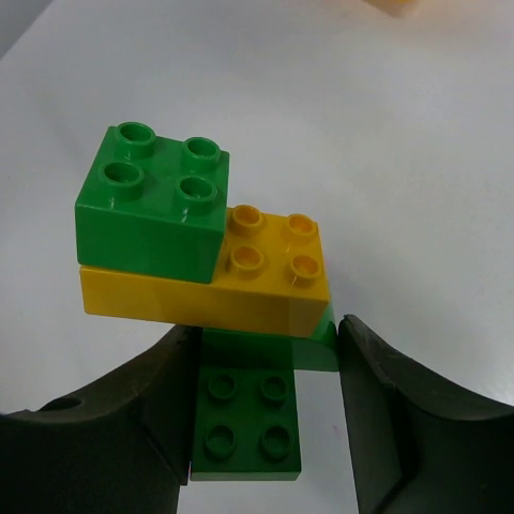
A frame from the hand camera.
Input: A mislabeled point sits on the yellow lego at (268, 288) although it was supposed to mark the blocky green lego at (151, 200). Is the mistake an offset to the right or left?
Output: Right
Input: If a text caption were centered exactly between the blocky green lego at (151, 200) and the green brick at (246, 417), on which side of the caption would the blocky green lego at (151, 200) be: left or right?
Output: Left
